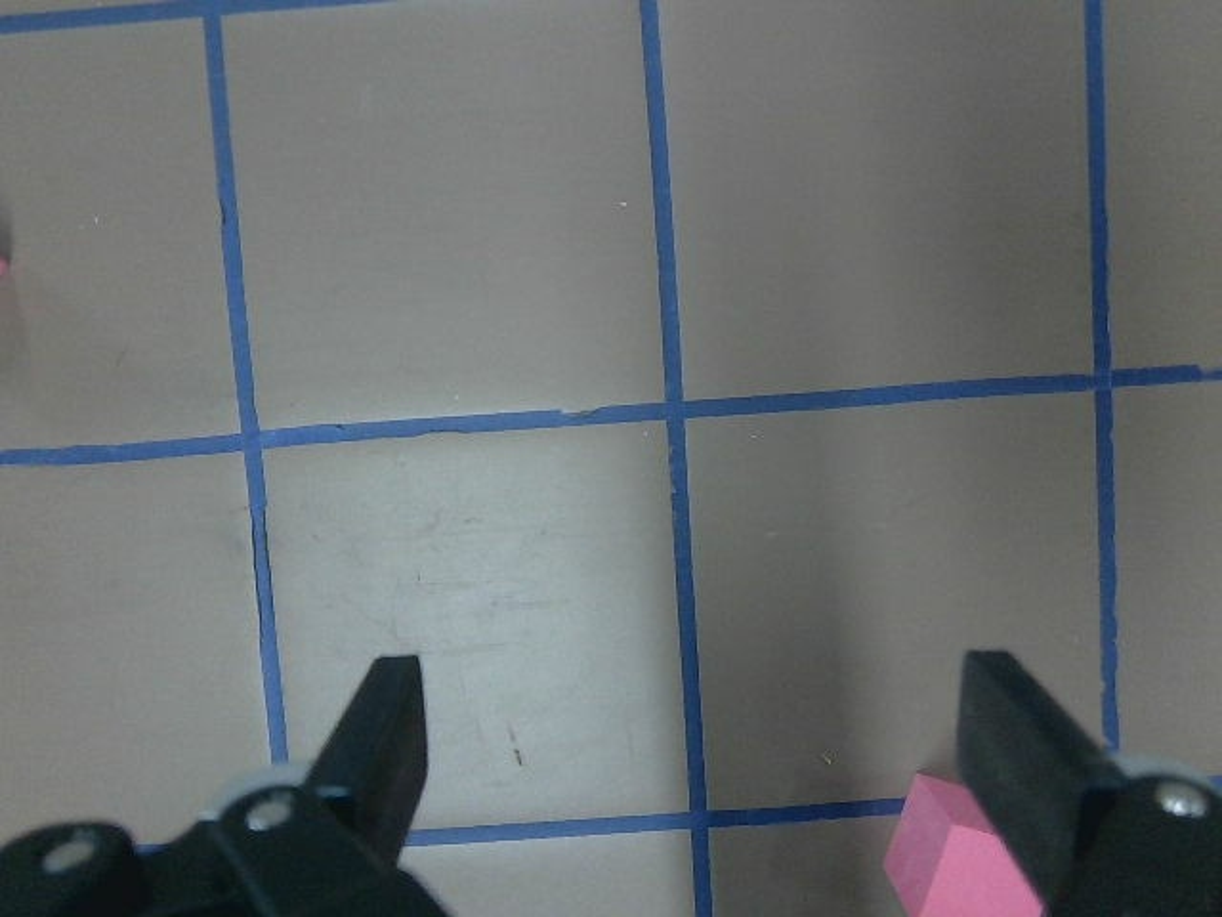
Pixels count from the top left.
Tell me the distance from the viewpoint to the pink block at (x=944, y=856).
It's roughly 45.1 centimeters from the lens.
